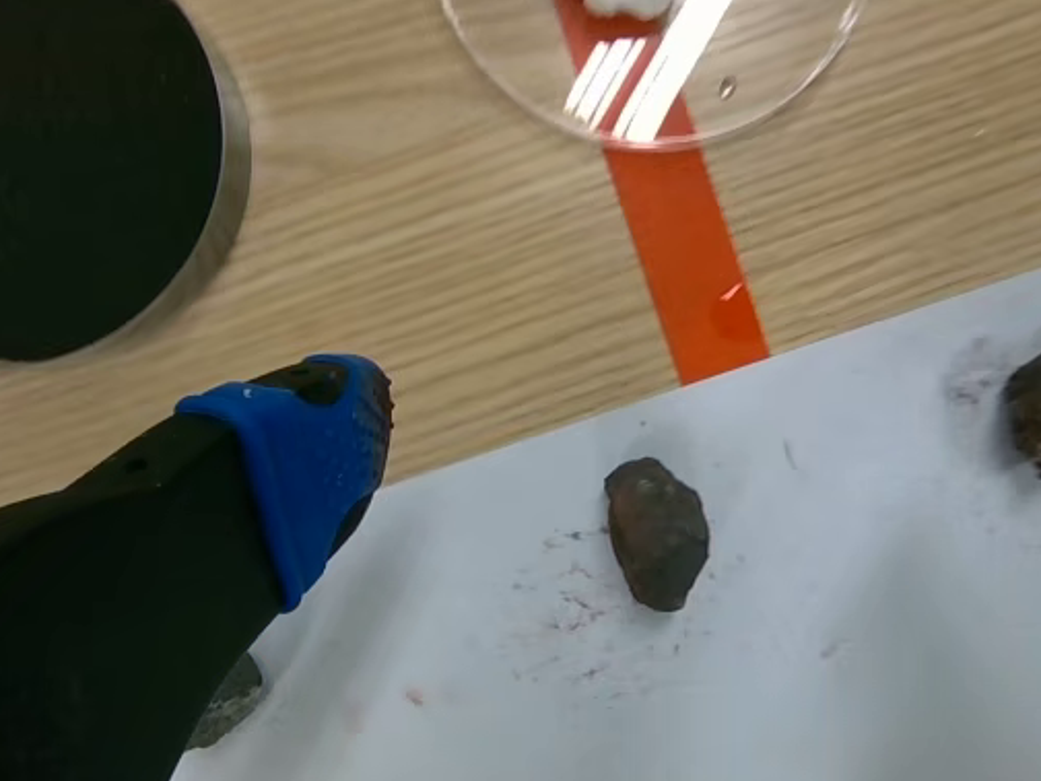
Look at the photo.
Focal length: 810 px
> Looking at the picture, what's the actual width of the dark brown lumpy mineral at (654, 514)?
1.9 cm
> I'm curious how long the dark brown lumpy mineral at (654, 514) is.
3.0 cm
